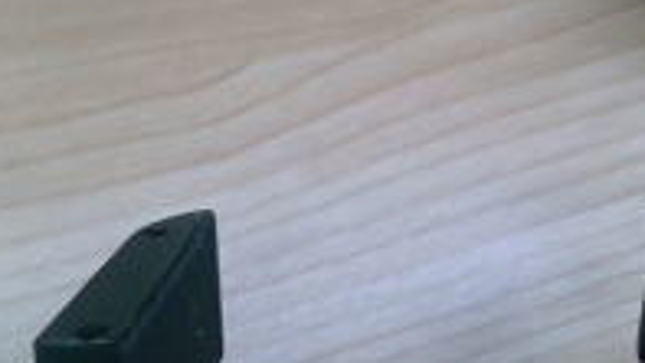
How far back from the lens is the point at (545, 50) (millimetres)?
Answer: I'd say 164 millimetres.
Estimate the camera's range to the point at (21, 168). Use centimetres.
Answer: 14.3 centimetres.
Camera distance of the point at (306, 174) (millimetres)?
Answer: Roughly 144 millimetres from the viewpoint.
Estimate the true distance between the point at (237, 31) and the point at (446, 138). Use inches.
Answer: Roughly 2.1 inches.
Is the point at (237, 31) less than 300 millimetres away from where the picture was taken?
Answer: Yes
